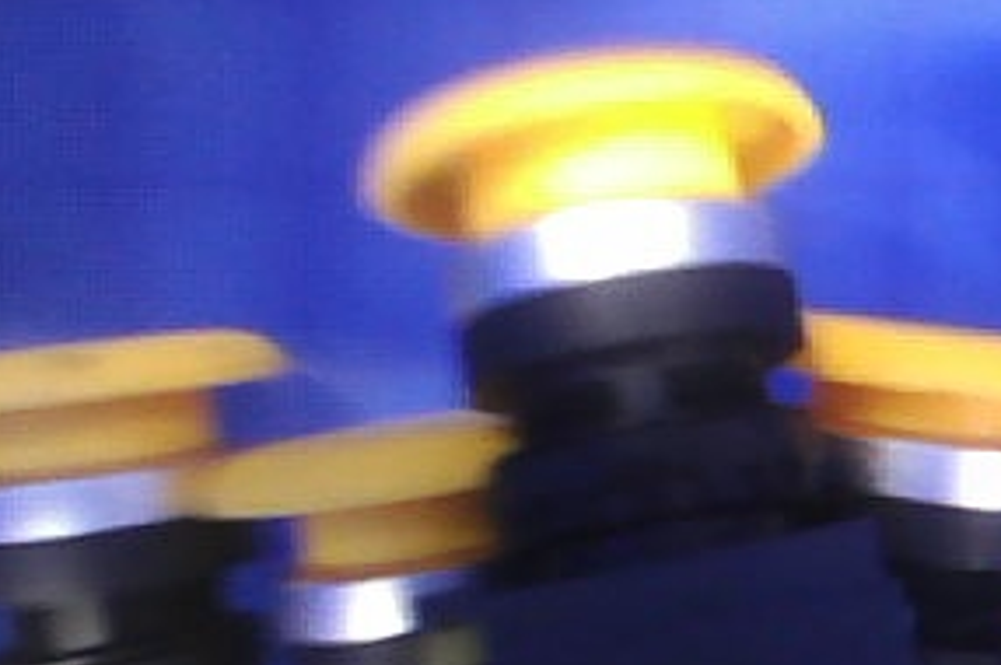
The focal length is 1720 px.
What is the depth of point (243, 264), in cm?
17.9
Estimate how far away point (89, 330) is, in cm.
17.9
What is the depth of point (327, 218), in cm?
17.9
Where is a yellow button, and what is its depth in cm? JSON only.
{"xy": [512, 145], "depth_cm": 13.3}
